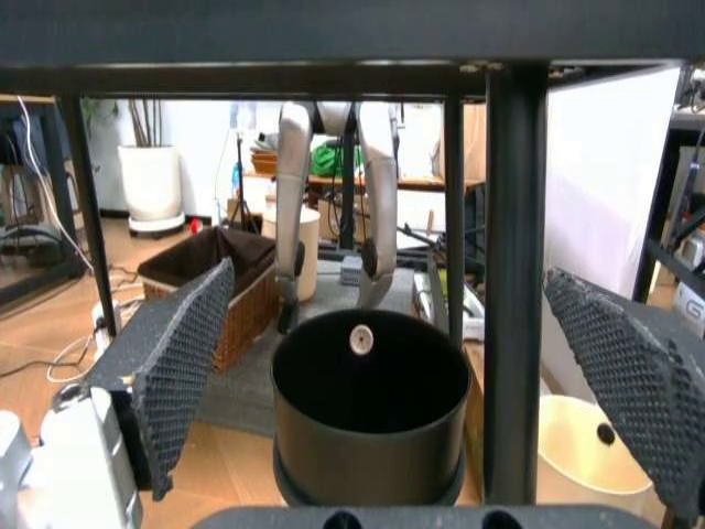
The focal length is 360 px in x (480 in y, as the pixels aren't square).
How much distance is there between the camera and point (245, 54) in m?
0.24

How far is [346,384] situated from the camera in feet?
1.70

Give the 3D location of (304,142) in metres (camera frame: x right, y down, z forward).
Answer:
(-0.134, -0.276, 1.067)

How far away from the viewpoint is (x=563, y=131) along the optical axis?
93.5 centimetres

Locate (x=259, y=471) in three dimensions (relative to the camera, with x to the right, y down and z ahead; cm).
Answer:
(-24.9, 42.4, 97.9)

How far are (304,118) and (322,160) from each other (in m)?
1.31

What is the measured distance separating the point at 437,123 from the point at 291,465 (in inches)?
94.36

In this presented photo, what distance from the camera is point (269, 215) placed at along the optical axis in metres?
2.37

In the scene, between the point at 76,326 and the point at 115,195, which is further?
the point at 115,195

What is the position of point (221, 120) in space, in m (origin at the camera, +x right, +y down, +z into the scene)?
(-1.005, -0.858, 2.802)

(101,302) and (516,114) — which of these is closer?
(516,114)

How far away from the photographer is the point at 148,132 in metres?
2.71

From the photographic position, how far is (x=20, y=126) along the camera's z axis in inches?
81.83

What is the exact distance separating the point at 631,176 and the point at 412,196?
5.477ft

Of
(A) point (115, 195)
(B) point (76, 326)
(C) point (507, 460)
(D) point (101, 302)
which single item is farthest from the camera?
(A) point (115, 195)

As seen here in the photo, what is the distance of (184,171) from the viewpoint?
296.5cm

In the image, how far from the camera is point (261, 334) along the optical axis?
4.335 feet

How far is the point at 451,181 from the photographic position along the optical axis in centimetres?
90.2

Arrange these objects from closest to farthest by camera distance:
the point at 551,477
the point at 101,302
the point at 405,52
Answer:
the point at 405,52 → the point at 551,477 → the point at 101,302

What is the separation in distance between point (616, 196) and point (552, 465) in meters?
0.42

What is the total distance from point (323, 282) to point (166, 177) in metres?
1.63

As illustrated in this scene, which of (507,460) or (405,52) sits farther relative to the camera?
(507,460)

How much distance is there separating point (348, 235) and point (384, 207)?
0.91 meters
